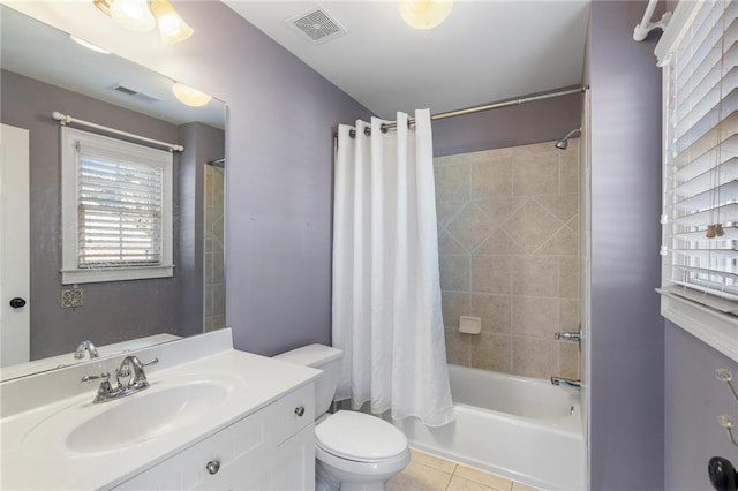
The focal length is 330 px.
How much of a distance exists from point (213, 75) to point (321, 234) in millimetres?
1035

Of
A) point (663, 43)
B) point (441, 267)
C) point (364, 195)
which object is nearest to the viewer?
point (663, 43)

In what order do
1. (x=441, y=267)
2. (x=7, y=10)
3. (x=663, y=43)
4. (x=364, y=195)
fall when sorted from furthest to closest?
(x=441, y=267)
(x=364, y=195)
(x=663, y=43)
(x=7, y=10)

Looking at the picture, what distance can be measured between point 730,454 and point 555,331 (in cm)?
153

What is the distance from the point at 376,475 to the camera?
137 cm

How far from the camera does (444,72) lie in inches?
81.0

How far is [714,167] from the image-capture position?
0.87m

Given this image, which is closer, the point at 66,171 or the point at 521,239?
the point at 66,171

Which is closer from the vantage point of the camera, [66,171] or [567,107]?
[66,171]

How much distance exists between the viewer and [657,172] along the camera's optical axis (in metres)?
1.32

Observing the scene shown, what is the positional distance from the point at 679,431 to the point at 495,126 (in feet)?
6.77

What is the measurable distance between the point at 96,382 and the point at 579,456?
83.2 inches

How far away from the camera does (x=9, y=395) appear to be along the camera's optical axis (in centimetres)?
92

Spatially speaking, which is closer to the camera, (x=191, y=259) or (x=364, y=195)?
(x=191, y=259)

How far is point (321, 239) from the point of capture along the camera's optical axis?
215 cm

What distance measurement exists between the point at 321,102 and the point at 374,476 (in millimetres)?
2050

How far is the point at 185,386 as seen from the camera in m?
1.16

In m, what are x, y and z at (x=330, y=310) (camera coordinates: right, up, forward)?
(-0.26, -0.44, 2.23)

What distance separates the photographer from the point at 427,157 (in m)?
1.91

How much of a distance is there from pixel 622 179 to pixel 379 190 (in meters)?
1.19

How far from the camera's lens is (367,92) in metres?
2.33

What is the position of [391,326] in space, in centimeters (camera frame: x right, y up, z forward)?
(14, -50, 204)

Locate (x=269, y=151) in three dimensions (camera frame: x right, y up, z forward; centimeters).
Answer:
(-53, 50, 175)
